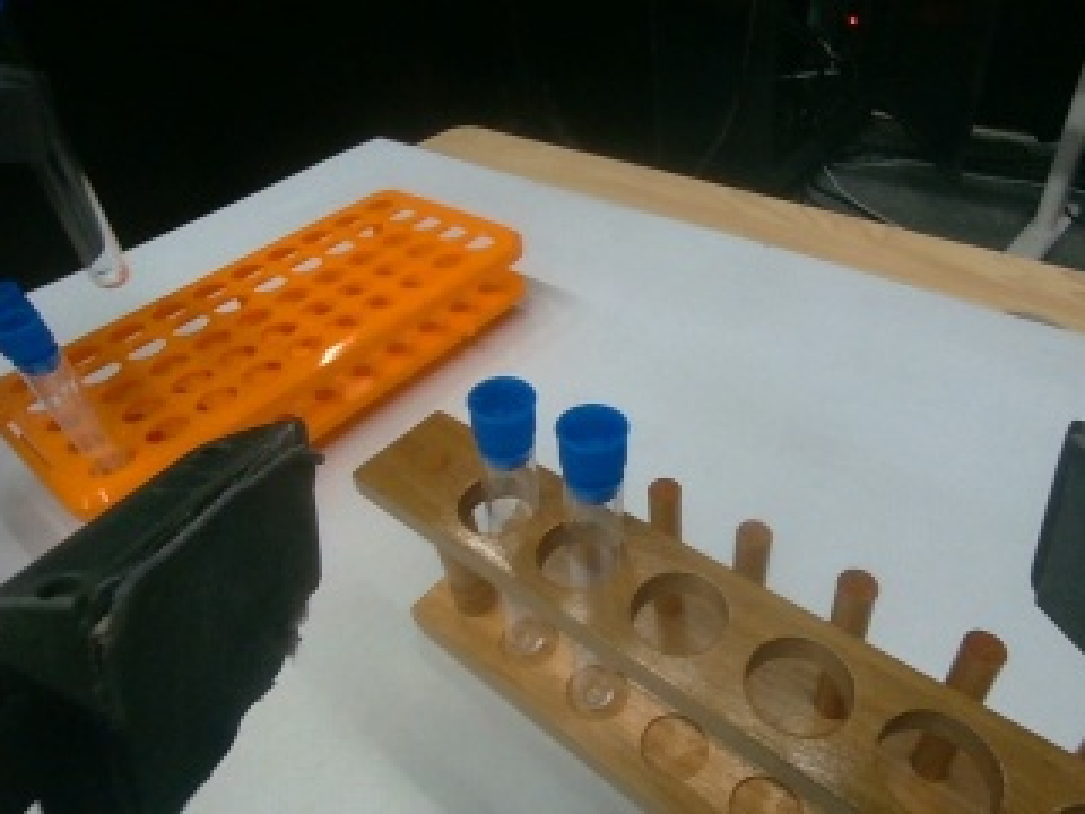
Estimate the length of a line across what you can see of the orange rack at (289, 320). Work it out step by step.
True size ≈ 24.1 cm
Edge pixels: (35, 472), (516, 235)
Size in the image = √((516 - 35)² + (472 - 235)²) = 536 px
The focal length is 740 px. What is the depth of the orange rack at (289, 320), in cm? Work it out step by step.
Distance from the camera = focal length · true size / size in the image = 740 · 24.1 / 536 = 33.3 cm
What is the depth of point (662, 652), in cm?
17.4
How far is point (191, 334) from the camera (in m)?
0.35
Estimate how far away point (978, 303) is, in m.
0.43
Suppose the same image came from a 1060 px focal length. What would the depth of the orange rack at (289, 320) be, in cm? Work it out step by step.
Distance from the camera = focal length · true size / size in the image = 1060 · 24.1 / 536 = 47.7 cm
